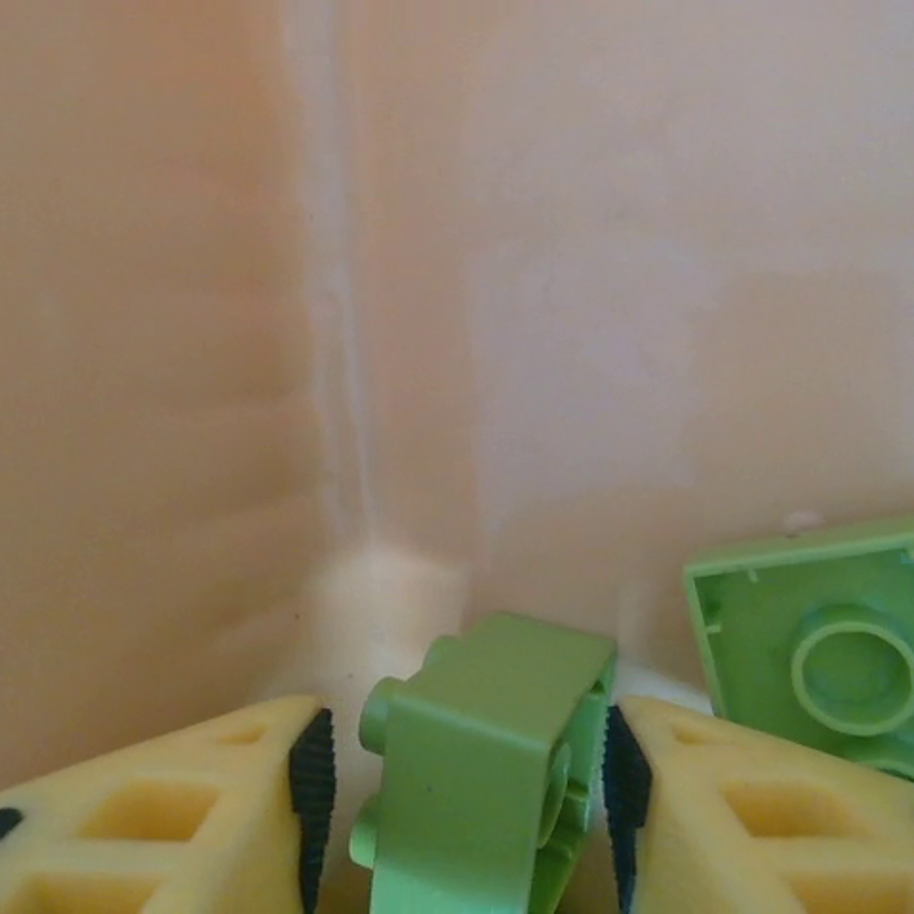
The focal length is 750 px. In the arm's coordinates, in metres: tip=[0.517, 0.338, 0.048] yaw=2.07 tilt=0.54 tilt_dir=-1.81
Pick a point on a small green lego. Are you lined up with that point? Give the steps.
Small green lego: pixel (486, 741)
Where the gripper would land: (469, 730)
Gap right in the picture ≈ 0.008 m
Gap up in the picture ≈ 0.006 m
Picture right, in the arm's axes = (cos(yaw), sin(yaw)) = (cos(2.07), sin(2.07)) = (-0.479, 0.878)
Picture up, in the arm's axes = (-sin(yaw), cos(yaw)) = (-0.878, -0.479)
Move = gap right * picture right + gap up * picture up = 0.008 * (-0.479, 0.878) + 0.006 * (-0.878, -0.479) = (-0.009, 0.004) m
Goal = tip + move = (0.517, 0.338) + (-0.009, 0.004) = (0.508, 0.342) m
Length of the move = sqrt((-0.009)^2 + 0.004^2) = 0.010 m
Lined up (within 0.02 m)? 0.010 < 0.02, so yes
